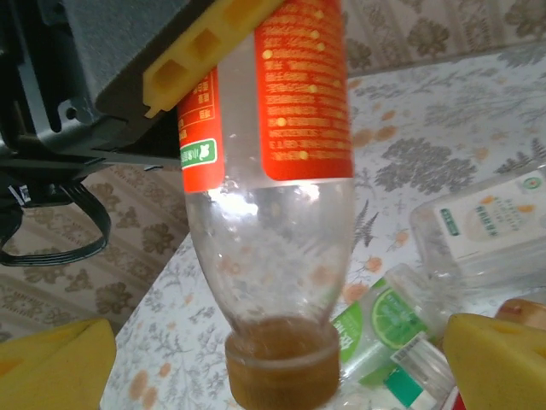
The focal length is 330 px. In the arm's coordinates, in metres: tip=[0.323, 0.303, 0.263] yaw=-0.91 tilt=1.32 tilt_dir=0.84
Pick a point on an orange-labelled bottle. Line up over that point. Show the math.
Orange-labelled bottle: pixel (294, 128)
Going straight down, the gripper lands at: (304, 348)
Offset right in the image ~ 0.029 m (measured in the arm's xy plane; from this camera angle, the point appears left of the landing spot)
Offset up in the image ~ 0.036 m
Image right, in the arm's axes = (cos(yaw), sin(yaw)) = (cos(-0.91), sin(-0.91)) = (0.614, -0.790)
Image up, in the arm's axes = (-sin(yaw), cos(yaw)) = (0.790, 0.614)
Move = offset right * image right + offset up * image up = 0.029 * (0.614, -0.790) + 0.036 * (0.790, 0.614) = (0.046, -0.001) m
Target = tip + move = (0.323, 0.303) + (0.046, -0.001) = (0.369, 0.302) m
Distance to move = sqrt(0.046**2 + (-0.001)**2) = 0.046 m
Lined up before moving (within 0.02 m)? 0.046 >= 0.02, so no
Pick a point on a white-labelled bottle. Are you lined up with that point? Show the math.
White-labelled bottle: pixel (487, 227)
Going straight down, the gripper lands at: (304, 348)
Offset right in the image ~ 0.080 m
Offset up in the image ~ 0.140 m
Image right, in the arm's axes = (cos(yaw), sin(yaw)) = (cos(-0.91), sin(-0.91)) = (0.614, -0.790)
Image up, in the arm's axes = (-sin(yaw), cos(yaw)) = (0.790, 0.614)
Move = offset right * image right + offset up * image up = 0.080 * (0.614, -0.790) + 0.140 * (0.790, 0.614) = (0.160, 0.023) m
Target = tip + move = (0.323, 0.303) + (0.160, 0.023) = (0.483, 0.326) m
Distance to move = sqrt(0.160**2 + 0.023**2) = 0.162 m
Lined up (within 0.02 m)? 0.162 >= 0.02, so no
